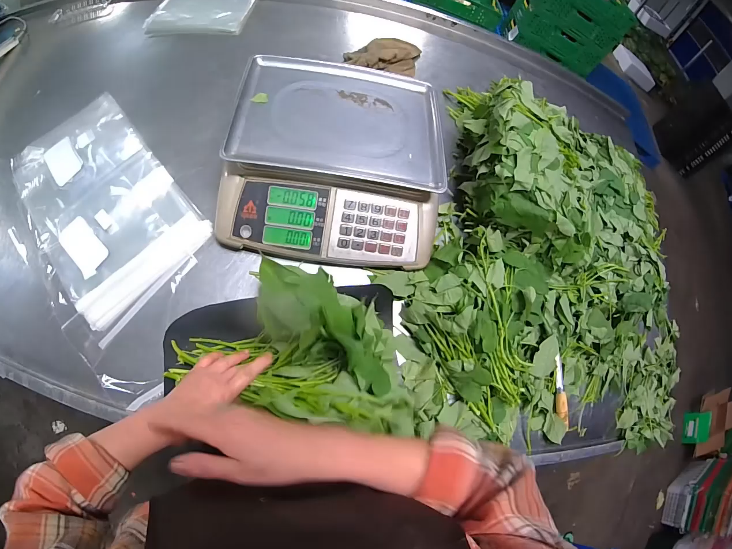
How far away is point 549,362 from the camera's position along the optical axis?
56.5 cm

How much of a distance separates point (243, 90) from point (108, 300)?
0.398 m

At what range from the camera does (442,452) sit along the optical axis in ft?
0.923

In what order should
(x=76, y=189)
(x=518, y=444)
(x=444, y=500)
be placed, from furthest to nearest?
(x=518, y=444), (x=76, y=189), (x=444, y=500)

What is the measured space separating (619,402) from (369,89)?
87.6cm

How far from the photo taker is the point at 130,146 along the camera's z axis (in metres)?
0.494

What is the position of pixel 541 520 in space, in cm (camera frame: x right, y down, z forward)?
(16.6, 21.2, 22.9)

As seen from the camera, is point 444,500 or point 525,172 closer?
point 444,500

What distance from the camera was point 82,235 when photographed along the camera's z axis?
445 millimetres

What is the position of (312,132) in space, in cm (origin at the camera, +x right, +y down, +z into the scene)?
(-7.4, -21.1, 49.6)

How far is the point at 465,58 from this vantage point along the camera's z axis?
0.818 metres

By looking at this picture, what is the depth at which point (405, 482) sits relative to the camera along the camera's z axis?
26.6 centimetres

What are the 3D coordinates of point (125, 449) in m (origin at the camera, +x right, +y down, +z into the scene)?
(-0.230, 0.179, 0.261)

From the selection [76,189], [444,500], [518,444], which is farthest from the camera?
[518,444]

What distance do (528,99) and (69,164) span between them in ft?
2.775

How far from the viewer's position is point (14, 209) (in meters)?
0.419

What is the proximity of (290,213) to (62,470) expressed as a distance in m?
0.445

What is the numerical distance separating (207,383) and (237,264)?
0.209m

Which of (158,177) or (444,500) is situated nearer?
(444,500)

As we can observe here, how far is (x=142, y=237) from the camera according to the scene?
48.8 centimetres

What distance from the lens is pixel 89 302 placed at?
0.430m

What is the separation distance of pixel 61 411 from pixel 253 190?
51.03 inches
